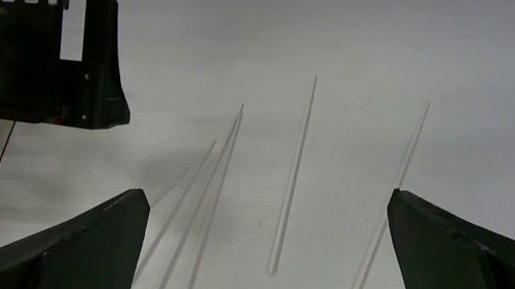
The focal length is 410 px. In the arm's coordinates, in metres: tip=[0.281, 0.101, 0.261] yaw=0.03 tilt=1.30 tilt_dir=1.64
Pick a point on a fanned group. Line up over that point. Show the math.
Fanned group: pixel (196, 210)
Spot straight below the gripper: (310, 282)
Error right in the image ≈ -0.117 m
Error up in the image ≈ 0.076 m
Image right, in the arm's axes = (cos(yaw), sin(yaw)) = (cos(0.03), sin(0.03)) = (1.000, 0.030)
Image up, in the arm's axes = (-sin(yaw), cos(yaw)) = (-0.030, 1.000)
Move = error right * image right + error up * image up = -0.117 * (1.000, 0.030) + 0.076 * (-0.030, 1.000) = (-0.119, 0.072) m
Target = tip + move = (0.281, 0.101) + (-0.119, 0.072) = (0.162, 0.173) m
Length of the move = sqrt((-0.119)^2 + 0.072^2) = 0.139 m
Already lined up (within 0.02 m)? 0.139 >= 0.02, so no
